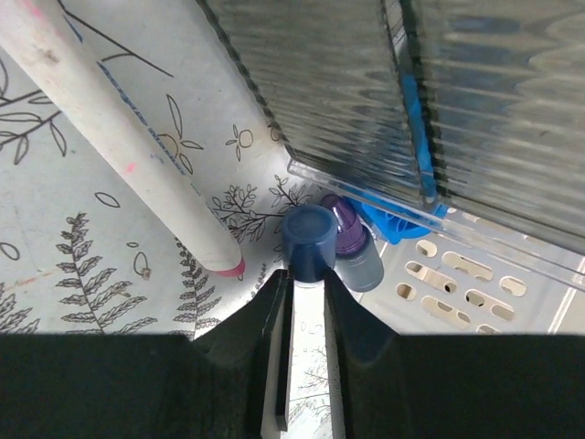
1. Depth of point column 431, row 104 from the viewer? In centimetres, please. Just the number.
7.6
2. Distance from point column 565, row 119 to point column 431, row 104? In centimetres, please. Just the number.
2.3
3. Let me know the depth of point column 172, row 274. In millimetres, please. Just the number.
122
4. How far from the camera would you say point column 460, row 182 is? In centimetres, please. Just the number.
9.2
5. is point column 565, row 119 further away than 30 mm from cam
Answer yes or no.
yes
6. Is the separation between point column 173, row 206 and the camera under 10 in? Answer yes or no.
yes
